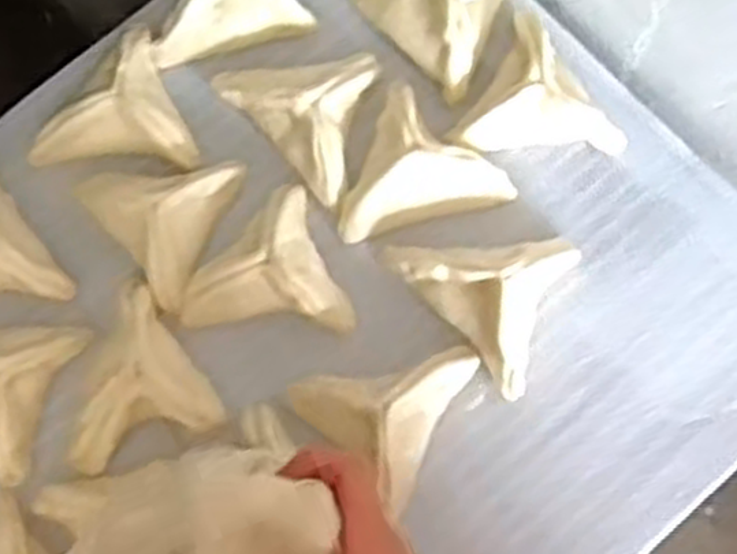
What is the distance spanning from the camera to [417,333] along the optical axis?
0.724m

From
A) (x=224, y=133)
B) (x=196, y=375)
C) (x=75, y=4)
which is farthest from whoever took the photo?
(x=75, y=4)

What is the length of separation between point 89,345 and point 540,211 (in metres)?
0.317

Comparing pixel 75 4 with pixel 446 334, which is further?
pixel 75 4

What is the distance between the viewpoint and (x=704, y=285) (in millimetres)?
717

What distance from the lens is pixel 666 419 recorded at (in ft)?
2.293

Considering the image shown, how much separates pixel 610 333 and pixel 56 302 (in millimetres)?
366

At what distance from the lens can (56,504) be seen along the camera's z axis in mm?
643

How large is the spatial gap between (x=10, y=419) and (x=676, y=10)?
49.8 cm

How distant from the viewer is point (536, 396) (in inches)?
27.37

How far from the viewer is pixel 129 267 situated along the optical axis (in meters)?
0.698

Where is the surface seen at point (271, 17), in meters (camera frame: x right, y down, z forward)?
(-0.067, -0.178, 0.722)

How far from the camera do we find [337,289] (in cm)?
68.6

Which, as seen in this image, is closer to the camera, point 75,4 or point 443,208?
point 443,208

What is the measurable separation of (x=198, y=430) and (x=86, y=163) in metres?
0.198

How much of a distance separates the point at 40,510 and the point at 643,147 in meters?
0.464

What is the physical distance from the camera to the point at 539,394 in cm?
69.6

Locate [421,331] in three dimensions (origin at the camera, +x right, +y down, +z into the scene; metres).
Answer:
(0.035, 0.037, 0.722)

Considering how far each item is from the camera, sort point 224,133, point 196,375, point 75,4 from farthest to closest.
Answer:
point 75,4
point 224,133
point 196,375

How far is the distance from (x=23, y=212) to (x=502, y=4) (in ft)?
1.207

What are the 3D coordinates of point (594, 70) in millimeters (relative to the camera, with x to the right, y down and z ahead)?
(156, -144, 754)

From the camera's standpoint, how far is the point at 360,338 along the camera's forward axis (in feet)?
2.420

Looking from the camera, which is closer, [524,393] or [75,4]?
[524,393]
